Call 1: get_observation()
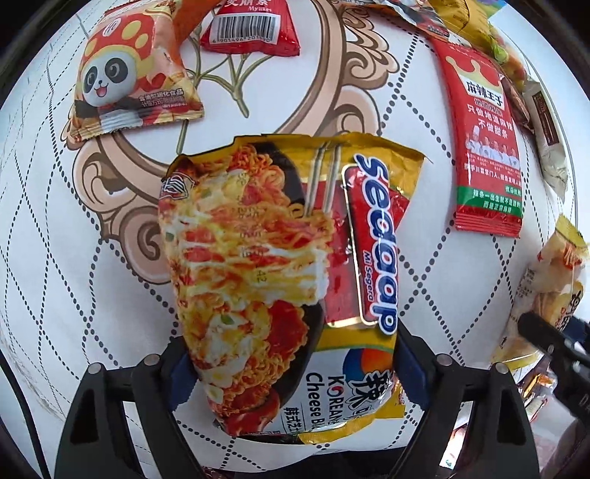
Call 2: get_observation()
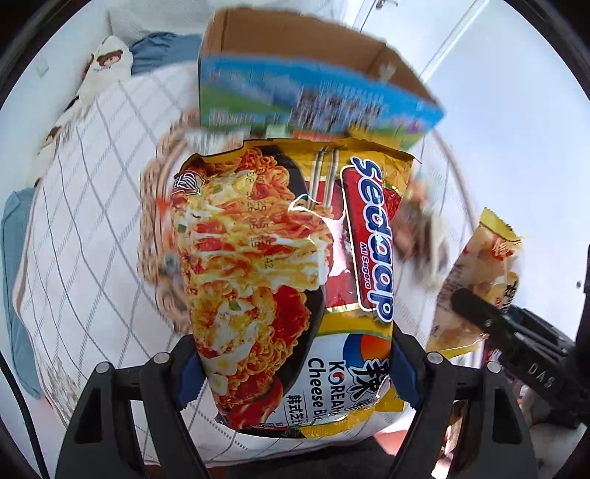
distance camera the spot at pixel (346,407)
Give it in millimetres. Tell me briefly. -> The spot at pixel (346,407) sits 83 mm from the camera.
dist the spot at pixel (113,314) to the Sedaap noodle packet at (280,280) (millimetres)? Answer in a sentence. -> As the crow flies, the spot at pixel (113,314) to the Sedaap noodle packet at (280,280) is 255 mm.
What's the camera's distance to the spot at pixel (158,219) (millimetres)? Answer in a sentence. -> Seen from the camera, the spot at pixel (158,219) lies at a depth of 233 mm.
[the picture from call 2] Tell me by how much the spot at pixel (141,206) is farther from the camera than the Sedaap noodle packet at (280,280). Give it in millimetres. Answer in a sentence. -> The spot at pixel (141,206) is more remote from the camera than the Sedaap noodle packet at (280,280) by 153 mm.
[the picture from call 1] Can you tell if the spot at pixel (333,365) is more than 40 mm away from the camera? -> yes
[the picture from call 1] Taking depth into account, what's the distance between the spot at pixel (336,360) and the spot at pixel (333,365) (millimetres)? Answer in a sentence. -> A straight line from the spot at pixel (336,360) to the spot at pixel (333,365) would be 2 mm long.
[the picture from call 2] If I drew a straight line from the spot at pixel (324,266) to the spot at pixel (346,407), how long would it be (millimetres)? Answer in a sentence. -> The 3D distance between the spot at pixel (324,266) and the spot at pixel (346,407) comes to 66 mm.
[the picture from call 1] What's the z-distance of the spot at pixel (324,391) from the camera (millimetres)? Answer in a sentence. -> The photo places the spot at pixel (324,391) at a depth of 76 mm.
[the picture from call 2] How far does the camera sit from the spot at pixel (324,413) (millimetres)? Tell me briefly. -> The spot at pixel (324,413) sits 81 mm from the camera.
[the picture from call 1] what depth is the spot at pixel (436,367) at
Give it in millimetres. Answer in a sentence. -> Relative to the camera, the spot at pixel (436,367) sits at a depth of 62 mm.
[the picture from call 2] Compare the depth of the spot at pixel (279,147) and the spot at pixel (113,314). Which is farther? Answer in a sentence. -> Out of the spot at pixel (279,147) and the spot at pixel (113,314), the one further from the camera is the spot at pixel (113,314).
